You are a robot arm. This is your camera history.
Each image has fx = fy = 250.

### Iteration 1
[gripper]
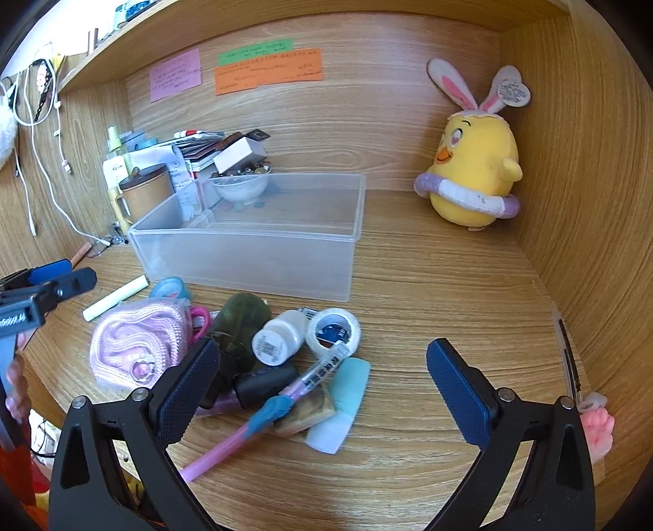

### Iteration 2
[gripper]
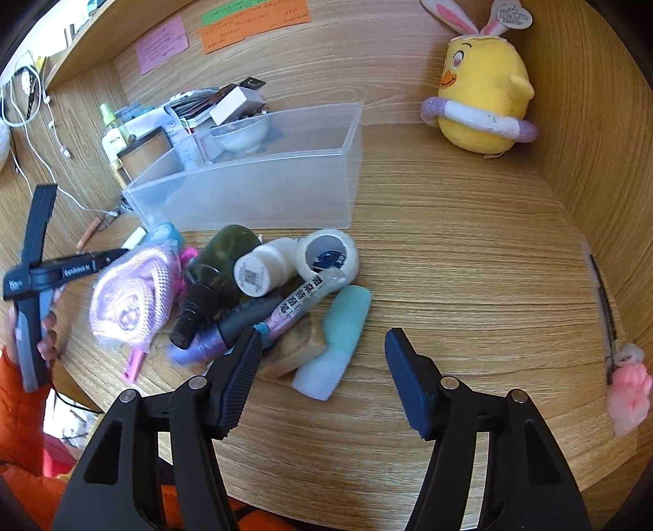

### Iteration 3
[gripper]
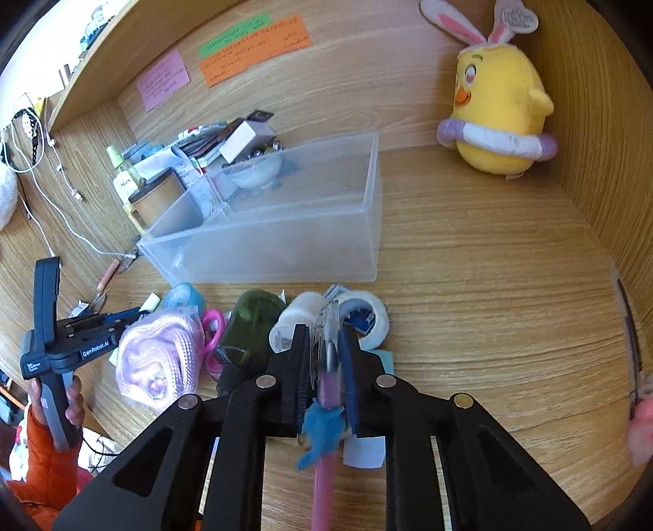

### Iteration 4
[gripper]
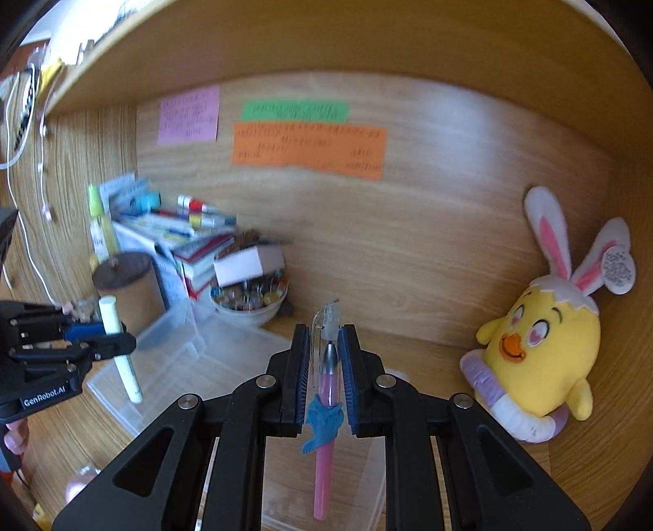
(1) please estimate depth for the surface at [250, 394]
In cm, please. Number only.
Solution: 7.0
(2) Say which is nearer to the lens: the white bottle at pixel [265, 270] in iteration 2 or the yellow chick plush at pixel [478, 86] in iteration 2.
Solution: white bottle
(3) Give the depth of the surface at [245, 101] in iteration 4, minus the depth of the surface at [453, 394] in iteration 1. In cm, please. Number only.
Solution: 19.6
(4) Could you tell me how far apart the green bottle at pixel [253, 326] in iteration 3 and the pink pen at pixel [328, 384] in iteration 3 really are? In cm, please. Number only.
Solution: 7.4
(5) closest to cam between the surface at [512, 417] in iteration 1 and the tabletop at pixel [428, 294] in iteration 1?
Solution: surface at [512, 417] in iteration 1
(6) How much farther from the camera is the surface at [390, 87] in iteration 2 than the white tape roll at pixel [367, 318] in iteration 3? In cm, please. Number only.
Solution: 16.7
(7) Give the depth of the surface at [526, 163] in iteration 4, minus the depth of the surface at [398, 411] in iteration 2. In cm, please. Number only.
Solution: 8.7
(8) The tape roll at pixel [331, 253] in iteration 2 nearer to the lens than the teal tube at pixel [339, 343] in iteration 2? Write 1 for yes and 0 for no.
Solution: 0
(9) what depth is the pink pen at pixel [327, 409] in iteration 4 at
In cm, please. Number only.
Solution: 10.1
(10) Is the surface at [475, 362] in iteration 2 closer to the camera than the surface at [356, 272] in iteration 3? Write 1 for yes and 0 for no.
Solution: 1
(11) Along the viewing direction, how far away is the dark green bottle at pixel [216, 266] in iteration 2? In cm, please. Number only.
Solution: 15.3
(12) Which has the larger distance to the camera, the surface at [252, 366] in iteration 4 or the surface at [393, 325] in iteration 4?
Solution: surface at [393, 325] in iteration 4
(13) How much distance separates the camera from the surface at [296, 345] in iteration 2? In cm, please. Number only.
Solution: 12.6
